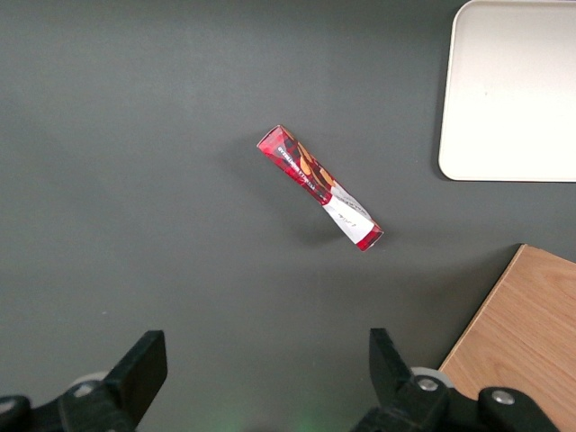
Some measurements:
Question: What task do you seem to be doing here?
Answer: I seem to be about to pick up the snack packet, though the photo doesn't show where it would go.

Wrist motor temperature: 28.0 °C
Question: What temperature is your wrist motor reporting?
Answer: 28.0 °C

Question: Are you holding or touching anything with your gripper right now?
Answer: No, nothing

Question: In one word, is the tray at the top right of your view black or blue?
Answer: White

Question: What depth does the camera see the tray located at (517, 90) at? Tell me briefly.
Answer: About 0.542 m.

